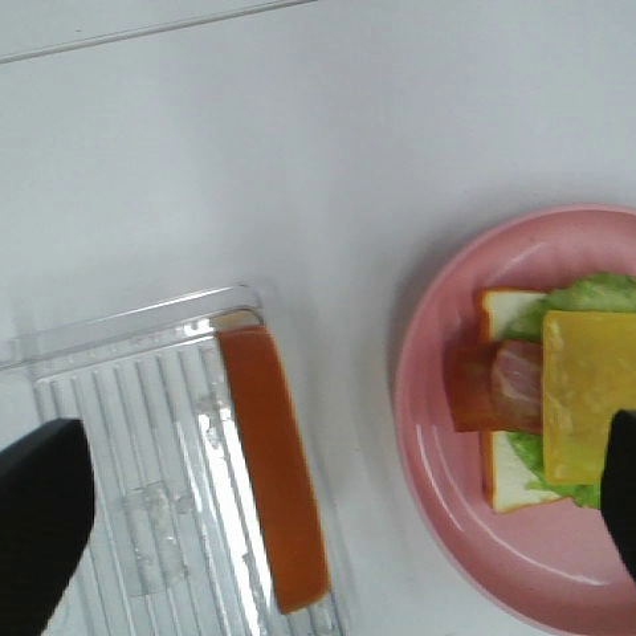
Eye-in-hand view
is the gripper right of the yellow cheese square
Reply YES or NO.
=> NO
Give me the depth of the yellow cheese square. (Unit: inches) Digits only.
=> 12.5
